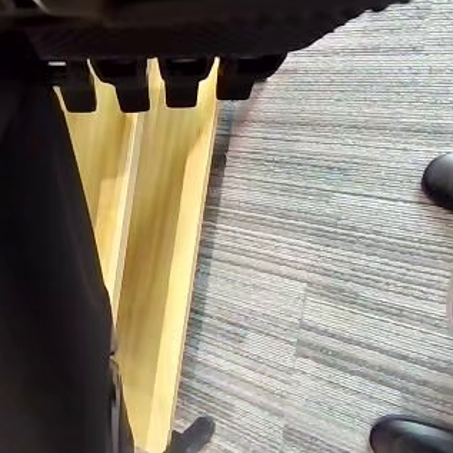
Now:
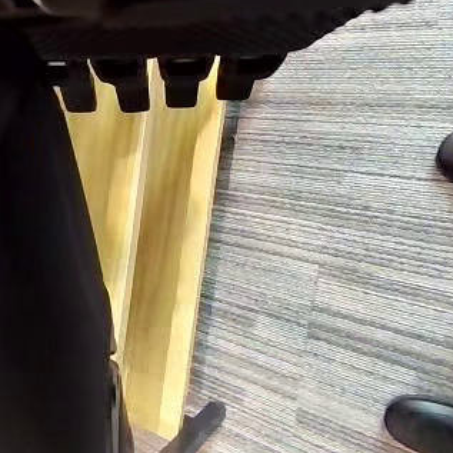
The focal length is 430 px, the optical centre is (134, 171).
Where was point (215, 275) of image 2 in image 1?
[205, 290]
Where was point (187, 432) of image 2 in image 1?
[176, 447]
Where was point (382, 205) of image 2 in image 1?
[368, 225]
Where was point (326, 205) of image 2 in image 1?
[315, 224]
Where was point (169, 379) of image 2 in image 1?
[158, 394]
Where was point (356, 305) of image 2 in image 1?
[343, 324]
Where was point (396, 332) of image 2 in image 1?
[382, 352]
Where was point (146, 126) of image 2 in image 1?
[134, 147]
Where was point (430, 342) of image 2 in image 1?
[415, 363]
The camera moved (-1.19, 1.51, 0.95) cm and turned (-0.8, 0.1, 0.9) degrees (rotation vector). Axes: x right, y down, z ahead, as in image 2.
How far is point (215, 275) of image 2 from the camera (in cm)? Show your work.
In image 1: (205, 290)
Lens distortion: small
Without the rotation = (205, 290) rotated by (0.8, -0.1, -0.9) degrees = (206, 282)
Disparity in x = 206 - 215 = -9 px, too small to triangulate
Estimated depth ≈ 65.2 cm
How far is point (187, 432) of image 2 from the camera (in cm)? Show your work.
In image 1: (176, 447)
Lens distortion: small
Without the rotation = (176, 447) rotated by (0.8, -0.1, -0.9) degrees = (179, 438)
Disparity in x = 179 - 187 = -8 px, too small to triangulate
Estimated depth ≈ 58.9 cm
